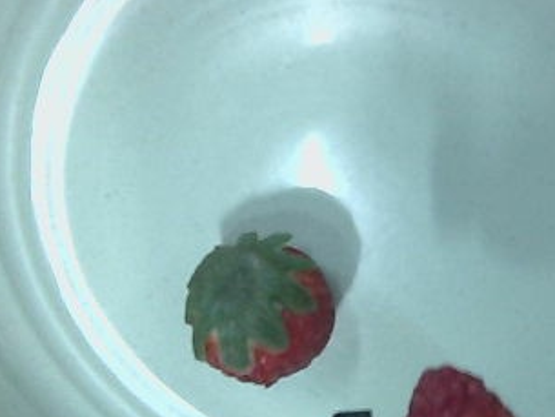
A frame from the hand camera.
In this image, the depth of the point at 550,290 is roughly 18.4 cm.
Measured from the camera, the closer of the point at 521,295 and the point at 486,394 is the point at 486,394.
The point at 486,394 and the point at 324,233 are 5.5 cm apart.
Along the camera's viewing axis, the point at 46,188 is 19.7 cm out.
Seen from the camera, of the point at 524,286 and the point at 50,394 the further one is the point at 50,394.
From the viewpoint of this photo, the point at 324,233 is 19.1 cm away.
